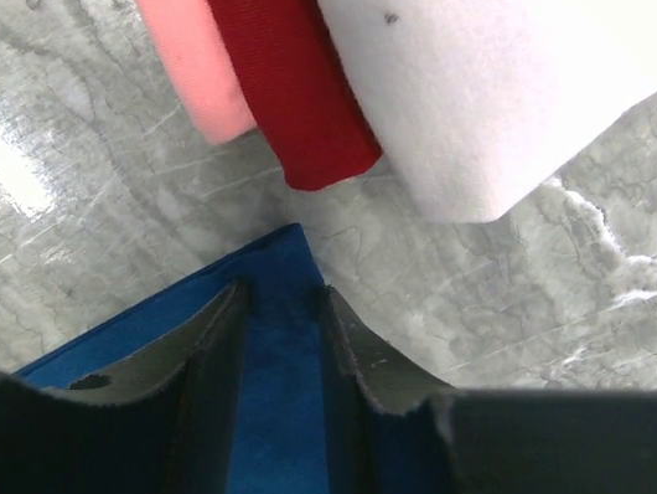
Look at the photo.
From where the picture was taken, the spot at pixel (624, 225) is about 7.3 in away.
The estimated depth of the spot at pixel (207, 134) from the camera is 4.7 in.
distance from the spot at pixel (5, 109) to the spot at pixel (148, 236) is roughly 1.9 in
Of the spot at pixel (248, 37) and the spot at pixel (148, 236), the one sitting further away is the spot at pixel (148, 236).
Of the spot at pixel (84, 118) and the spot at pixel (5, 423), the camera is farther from the spot at pixel (84, 118).
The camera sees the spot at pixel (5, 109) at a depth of 4.8 in.
